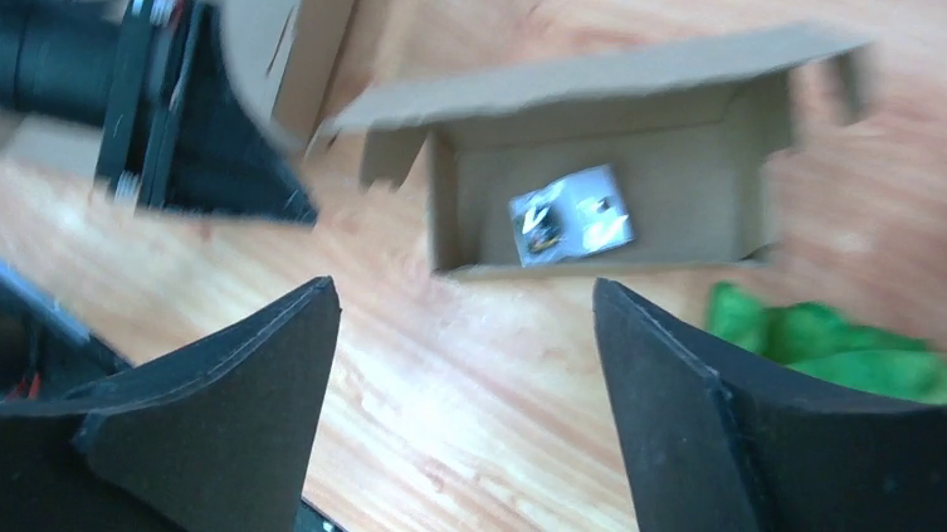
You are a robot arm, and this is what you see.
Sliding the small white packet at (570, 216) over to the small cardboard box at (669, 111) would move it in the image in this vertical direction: up.
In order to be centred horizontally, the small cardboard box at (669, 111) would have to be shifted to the left.
